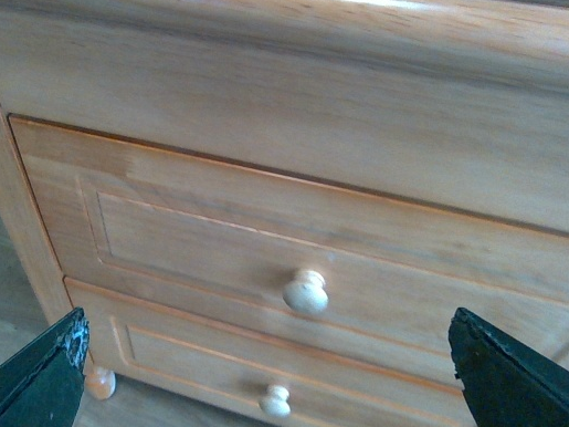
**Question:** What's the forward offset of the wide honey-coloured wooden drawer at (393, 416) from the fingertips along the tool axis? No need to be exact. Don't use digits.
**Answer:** fifteen centimetres

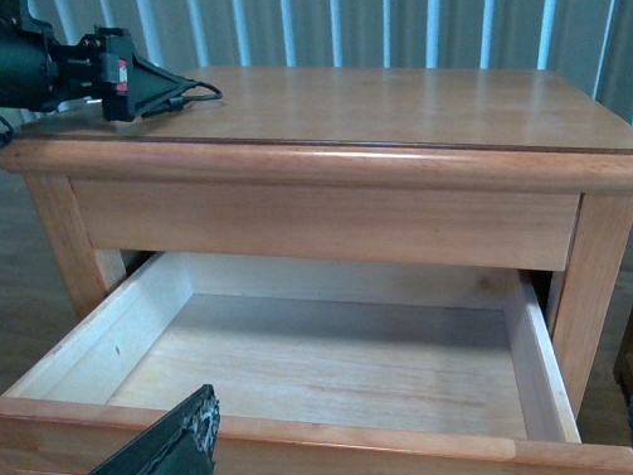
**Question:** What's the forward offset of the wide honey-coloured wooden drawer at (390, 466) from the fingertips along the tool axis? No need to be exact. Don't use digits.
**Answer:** nine centimetres

